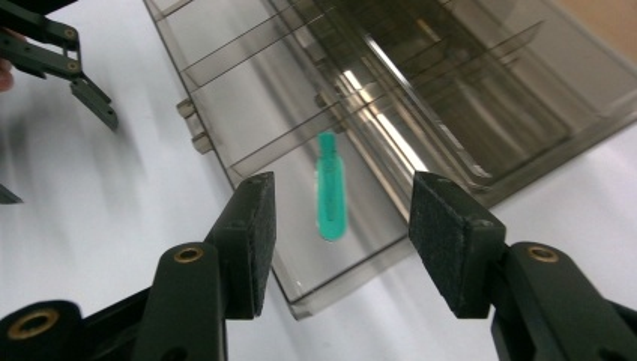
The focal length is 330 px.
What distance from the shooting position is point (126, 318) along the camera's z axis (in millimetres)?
61

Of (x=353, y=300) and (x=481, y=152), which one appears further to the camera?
(x=481, y=152)

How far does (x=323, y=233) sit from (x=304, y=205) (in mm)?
82

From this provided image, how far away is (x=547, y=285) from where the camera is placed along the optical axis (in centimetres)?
6.0

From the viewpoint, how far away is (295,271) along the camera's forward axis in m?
0.22

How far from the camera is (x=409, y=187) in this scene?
0.23m

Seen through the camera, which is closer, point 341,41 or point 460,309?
point 460,309

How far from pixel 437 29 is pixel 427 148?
0.366 ft

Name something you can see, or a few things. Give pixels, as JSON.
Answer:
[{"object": "box", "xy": [419, 97]}]

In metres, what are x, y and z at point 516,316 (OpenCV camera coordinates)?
(0.041, 0.028, 0.066)

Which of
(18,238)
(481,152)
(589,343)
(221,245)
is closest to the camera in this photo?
(589,343)

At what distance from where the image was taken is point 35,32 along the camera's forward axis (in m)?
0.23

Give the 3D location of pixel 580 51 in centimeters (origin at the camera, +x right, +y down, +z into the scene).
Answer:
(20.3, -10.0, 24.9)

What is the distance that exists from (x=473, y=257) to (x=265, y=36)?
27.9cm

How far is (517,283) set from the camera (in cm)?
6.5

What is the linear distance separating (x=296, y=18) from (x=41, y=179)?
0.26 metres

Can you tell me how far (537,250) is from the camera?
0.07 m

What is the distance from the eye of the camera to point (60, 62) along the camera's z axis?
0.22 metres
